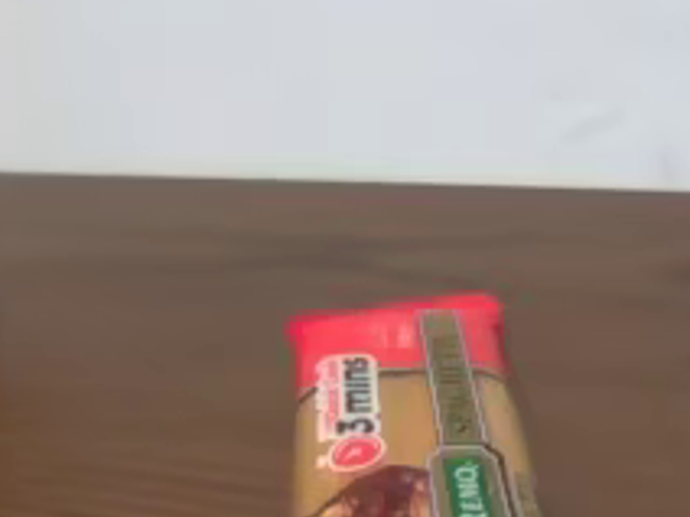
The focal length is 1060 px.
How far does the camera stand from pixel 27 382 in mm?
501

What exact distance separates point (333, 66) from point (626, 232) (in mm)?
202

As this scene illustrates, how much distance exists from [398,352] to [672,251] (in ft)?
0.64

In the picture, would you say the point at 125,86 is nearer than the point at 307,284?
No

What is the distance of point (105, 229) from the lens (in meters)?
0.65

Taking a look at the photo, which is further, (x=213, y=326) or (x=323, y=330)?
(x=213, y=326)

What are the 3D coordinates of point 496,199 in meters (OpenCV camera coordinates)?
(0.090, -0.034, 0.624)

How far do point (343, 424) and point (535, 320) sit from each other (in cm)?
14.9

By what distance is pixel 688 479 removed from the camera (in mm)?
375

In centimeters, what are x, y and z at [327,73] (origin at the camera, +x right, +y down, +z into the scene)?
(-0.9, -10.8, 64.7)

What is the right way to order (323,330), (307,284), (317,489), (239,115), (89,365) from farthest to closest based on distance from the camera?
(239,115), (307,284), (89,365), (323,330), (317,489)

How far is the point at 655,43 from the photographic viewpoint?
1.892 ft

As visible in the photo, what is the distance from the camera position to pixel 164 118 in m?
0.70

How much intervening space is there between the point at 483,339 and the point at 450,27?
249 millimetres

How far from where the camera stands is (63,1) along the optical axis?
684 mm

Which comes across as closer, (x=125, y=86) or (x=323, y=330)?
(x=323, y=330)

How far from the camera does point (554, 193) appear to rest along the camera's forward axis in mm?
624

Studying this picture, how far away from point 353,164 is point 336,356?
0.27 meters

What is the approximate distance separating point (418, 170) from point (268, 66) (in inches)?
4.29

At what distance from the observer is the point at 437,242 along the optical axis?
583mm

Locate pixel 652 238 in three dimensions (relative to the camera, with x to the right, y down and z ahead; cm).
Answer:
(16.4, -1.0, 55.6)

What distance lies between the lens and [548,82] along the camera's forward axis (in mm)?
606

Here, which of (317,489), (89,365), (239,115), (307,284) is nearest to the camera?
(317,489)
